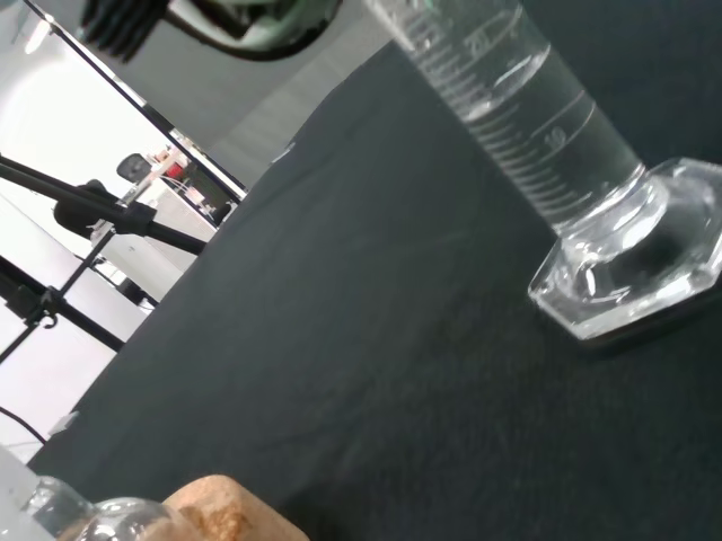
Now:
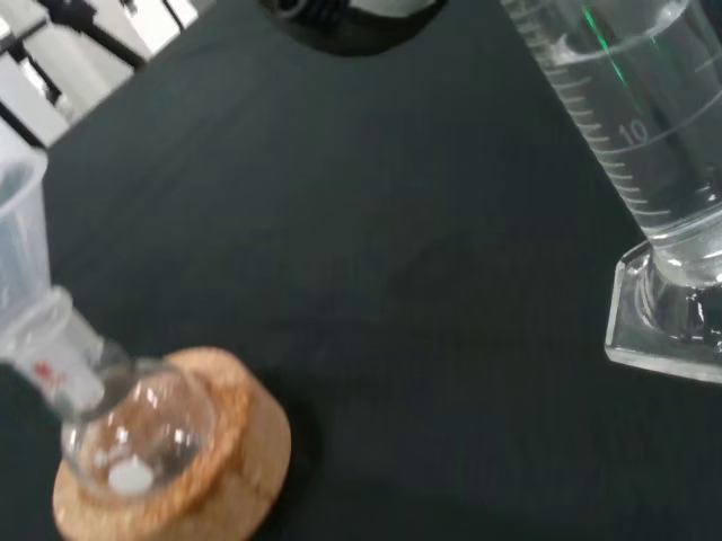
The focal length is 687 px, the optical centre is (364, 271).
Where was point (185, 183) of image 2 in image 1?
[228, 329]
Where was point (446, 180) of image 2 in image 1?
[468, 225]
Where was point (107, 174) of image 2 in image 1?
[166, 349]
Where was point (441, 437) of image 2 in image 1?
[496, 515]
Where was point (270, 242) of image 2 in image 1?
[299, 354]
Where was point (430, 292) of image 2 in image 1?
[463, 342]
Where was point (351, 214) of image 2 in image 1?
[376, 296]
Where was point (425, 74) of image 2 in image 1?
[438, 145]
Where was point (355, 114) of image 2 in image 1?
[377, 206]
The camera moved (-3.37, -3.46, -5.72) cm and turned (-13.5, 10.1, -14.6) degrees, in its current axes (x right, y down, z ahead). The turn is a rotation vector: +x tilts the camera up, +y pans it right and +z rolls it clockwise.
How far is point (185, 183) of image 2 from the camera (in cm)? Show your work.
Match in image 1: (228, 329)
Lens distortion: small
Without the rotation = (228, 329) rotated by (13.5, -10.1, 14.6) degrees = (104, 111)
Parallax in x = 104 − 185 = -81 px
Pixels from centre = 104 − 364 = -260 px
Depth = (focal length × move right − pixels from centre × move ahead) ÷ parallax = (687 × (-3.37) − (-260) × (-5.72)) ÷ (-81) = (-2315.19 − 1487.2) ÷ (-81) = -3802.39 ÷ (-81) = 46.9 cm
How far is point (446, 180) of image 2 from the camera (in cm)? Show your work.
Match in image 1: (468, 225)
Lens distortion: small
Without the rotation = (468, 225) rotated by (13.5, -10.1, 14.6) degrees = (378, 73)
Parallax in y = 73 − 180 = -107 px
Pixels from centre = 73 − 271 = -198 px
Depth = (focal length × move down − pixels from centre × move ahead) ÷ parallax = (687 × (-3.46) − (-198) × (-5.72)) ÷ (-107) = (-2377.02 − 1132.56) ÷ (-107) = -3509.58 ÷ (-107) = 32.8 cm
